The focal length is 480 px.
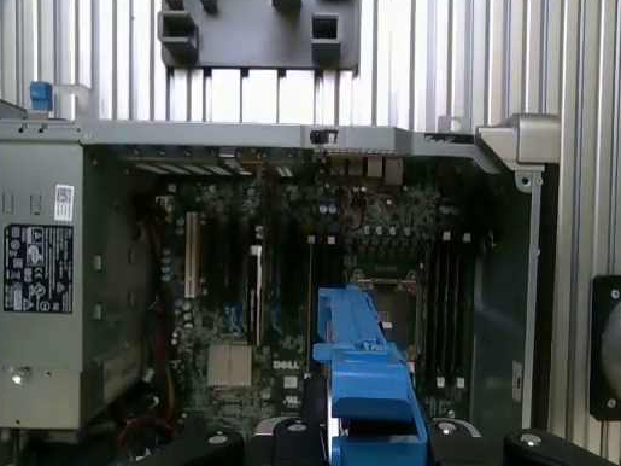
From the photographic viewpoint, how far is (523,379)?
358 mm

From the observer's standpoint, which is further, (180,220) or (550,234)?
(180,220)

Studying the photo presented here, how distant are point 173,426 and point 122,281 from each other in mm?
164

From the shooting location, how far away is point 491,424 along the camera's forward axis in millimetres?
427

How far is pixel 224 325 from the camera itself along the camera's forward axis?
19.40 inches

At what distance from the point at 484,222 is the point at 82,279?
1.178 ft

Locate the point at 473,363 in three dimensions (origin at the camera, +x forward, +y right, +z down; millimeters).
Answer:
(484, 168, 135)

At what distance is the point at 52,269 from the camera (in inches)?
13.65

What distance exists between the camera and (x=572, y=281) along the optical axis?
0.51m

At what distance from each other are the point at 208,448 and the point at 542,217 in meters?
0.34

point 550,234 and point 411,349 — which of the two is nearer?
point 550,234

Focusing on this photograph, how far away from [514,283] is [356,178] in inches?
7.22

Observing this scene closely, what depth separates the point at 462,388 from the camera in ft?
1.60

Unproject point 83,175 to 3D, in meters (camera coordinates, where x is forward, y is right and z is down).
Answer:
(0.350, -0.164, -0.041)

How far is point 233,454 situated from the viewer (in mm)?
108

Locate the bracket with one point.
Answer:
(363,378)

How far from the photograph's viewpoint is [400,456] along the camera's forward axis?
4.31 inches
